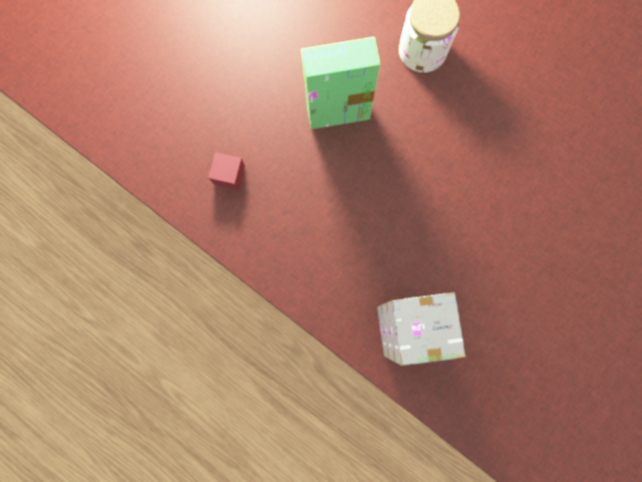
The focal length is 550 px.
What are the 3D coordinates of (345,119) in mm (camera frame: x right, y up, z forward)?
(37, 182, 828)

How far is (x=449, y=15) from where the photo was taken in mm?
753

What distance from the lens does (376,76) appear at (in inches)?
27.49

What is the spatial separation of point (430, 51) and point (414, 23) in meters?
0.051

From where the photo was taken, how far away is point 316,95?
725 mm

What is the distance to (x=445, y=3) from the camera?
75.6 centimetres

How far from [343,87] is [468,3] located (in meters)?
0.312

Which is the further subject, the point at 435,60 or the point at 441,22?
the point at 435,60

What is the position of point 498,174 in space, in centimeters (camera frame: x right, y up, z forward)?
(26.6, 10.0, 82.7)

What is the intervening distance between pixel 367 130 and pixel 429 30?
16.7cm

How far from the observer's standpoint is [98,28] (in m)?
0.873

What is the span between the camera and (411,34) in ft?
2.526

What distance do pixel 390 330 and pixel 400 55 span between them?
437 millimetres

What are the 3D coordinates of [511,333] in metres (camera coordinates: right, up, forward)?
(0.273, -0.133, 0.790)

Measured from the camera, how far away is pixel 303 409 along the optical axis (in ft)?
4.708

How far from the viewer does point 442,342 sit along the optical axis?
597mm

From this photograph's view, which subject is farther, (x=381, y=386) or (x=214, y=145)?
(x=214, y=145)

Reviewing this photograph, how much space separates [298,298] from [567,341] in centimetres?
39.0

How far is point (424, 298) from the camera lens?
60.4cm

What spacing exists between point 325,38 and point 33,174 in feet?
3.504
